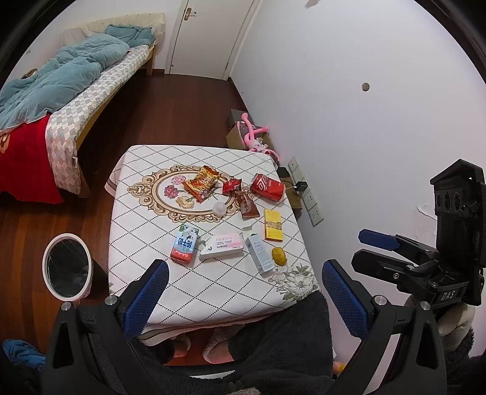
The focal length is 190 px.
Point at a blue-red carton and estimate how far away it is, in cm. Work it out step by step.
Position in the image: (185, 243)
Endpoints: (179, 263), (190, 225)
Size in the image = √((190 − 179)² + (263 − 225)²) = 40 px
Real size ≈ 9.4 cm
Depth = focal length × real size / size in the image = 190 × 9.4 / 40 = 44.6 cm
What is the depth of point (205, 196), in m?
0.543
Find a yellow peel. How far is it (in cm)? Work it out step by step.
Position in the image: (279, 256)
Endpoints: (275, 246), (281, 266)
Size in the image = √((281 − 275)² + (266 − 246)²) = 21 px
Real size ≈ 5.9 cm
Depth = focal length × real size / size in the image = 190 × 5.9 / 21 = 53.4 cm
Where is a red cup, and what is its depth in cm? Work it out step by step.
Position in the image: (268, 187)
Endpoints: (252, 181), (283, 194)
Size in the image = √((283 − 252)² + (194 − 181)²) = 34 px
Real size ≈ 10.8 cm
Depth = focal length × real size / size in the image = 190 × 10.8 / 34 = 60.4 cm
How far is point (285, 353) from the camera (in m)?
0.319
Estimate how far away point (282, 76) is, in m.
1.128
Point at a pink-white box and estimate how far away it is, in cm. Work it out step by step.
Position in the image: (223, 246)
Endpoints: (217, 234), (222, 256)
Size in the image = √((222 − 217)² + (256 − 234)²) = 23 px
Real size ≈ 5.3 cm
Depth = focal length × real size / size in the image = 190 × 5.3 / 23 = 43.8 cm
